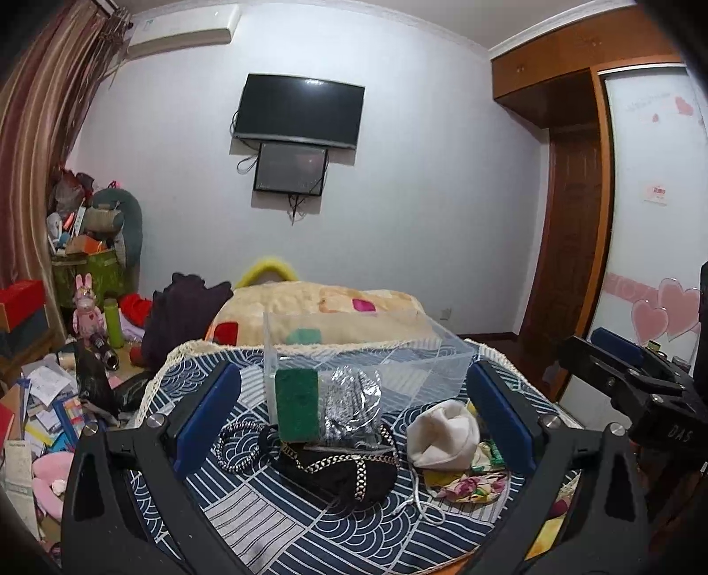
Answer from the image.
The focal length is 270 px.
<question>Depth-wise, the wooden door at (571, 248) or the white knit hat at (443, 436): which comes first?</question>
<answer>It's the white knit hat.</answer>
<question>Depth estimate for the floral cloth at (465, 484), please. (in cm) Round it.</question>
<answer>Close to 17 cm.</answer>
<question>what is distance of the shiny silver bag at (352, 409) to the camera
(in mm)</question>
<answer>222 mm, roughly.</answer>
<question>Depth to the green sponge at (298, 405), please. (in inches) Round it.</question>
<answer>It's roughly 8 in from the lens.</answer>
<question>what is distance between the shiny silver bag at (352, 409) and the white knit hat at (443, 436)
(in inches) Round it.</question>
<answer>Around 3 in, point to point.</answer>
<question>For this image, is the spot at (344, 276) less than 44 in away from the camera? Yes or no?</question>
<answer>No.</answer>
